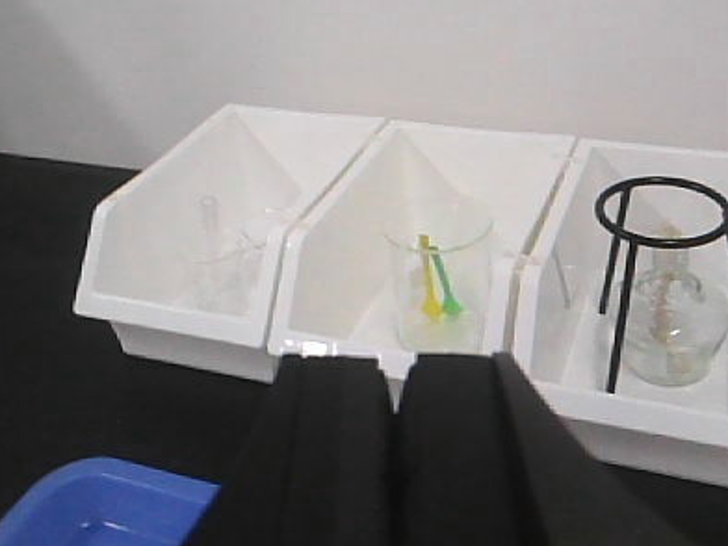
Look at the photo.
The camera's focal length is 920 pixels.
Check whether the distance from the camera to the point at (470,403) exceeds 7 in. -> no
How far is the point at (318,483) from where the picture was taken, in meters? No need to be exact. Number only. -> 0.09
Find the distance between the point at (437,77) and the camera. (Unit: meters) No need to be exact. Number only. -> 0.77
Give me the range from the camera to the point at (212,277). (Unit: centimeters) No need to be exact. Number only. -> 74
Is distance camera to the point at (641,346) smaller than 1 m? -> yes
